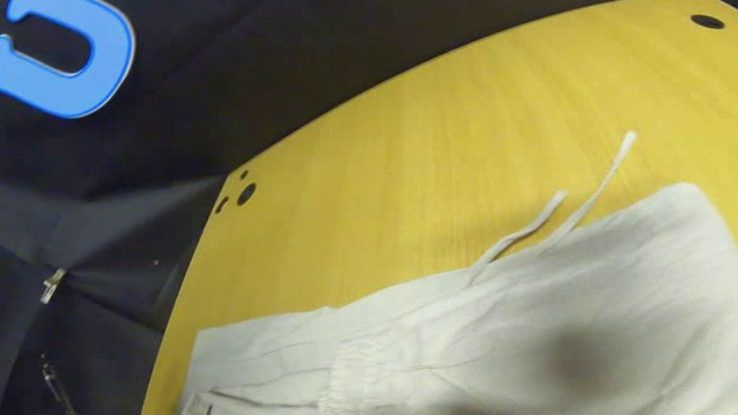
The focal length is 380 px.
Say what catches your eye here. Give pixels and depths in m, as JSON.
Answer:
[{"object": "drawstrings", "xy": [617, 163], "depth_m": 0.251}, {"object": "gathered waistband", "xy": [351, 397], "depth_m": 0.256}]

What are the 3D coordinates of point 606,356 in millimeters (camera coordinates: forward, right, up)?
(168, 142, -90)

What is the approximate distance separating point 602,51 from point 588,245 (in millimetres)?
304

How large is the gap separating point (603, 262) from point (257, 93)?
541 millimetres

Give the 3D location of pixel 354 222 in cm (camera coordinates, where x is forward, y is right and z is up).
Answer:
(43.1, -1.7, -2.0)

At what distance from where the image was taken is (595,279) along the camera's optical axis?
8.08 inches

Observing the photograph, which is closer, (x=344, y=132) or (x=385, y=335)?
(x=385, y=335)

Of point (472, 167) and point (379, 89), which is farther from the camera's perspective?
point (379, 89)

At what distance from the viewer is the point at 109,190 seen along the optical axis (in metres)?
0.665

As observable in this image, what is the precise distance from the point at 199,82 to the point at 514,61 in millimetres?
450

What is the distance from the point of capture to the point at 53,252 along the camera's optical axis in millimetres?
704

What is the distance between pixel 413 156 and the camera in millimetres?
440

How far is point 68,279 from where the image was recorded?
29.28 inches

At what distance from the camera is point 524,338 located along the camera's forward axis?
0.209 m

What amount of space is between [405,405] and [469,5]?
0.546m

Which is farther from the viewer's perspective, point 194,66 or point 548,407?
point 194,66

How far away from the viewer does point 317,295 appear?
15.00 inches

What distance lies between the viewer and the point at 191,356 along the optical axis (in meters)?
0.465
